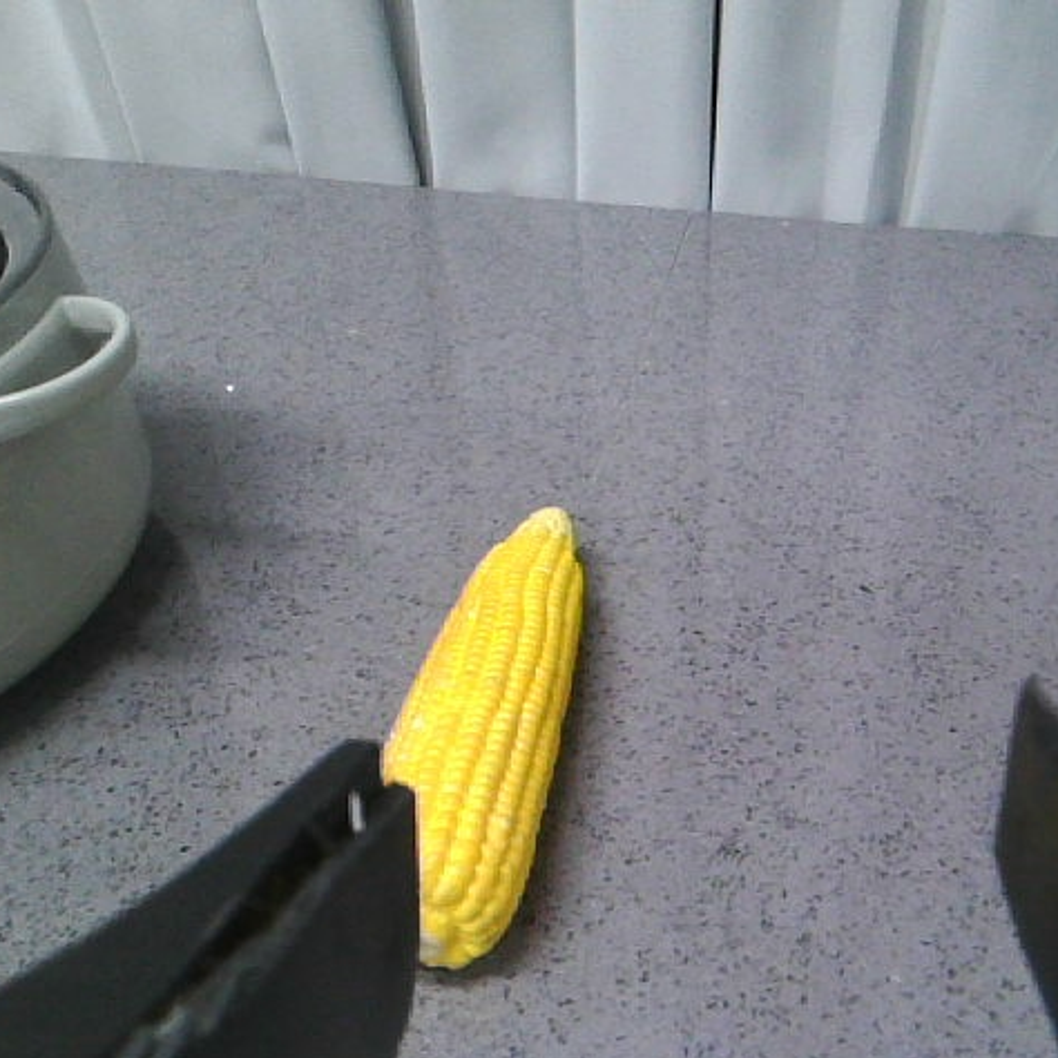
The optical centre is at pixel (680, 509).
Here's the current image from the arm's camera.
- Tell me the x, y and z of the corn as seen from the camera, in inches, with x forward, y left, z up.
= (12.4, 2.3, -2.6)
